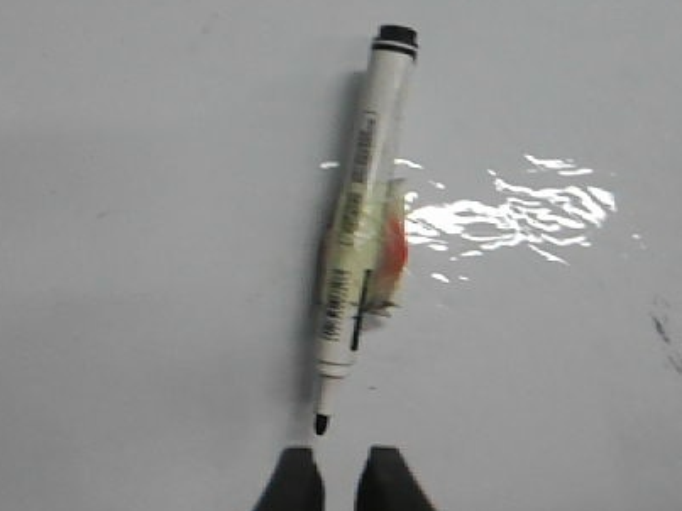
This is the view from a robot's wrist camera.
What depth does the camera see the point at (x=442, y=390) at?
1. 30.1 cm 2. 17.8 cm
1. 30.1 cm
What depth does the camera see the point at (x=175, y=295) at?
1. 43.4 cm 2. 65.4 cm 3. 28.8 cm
3. 28.8 cm
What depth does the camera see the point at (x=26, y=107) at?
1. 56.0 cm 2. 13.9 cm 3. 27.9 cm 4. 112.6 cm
3. 27.9 cm
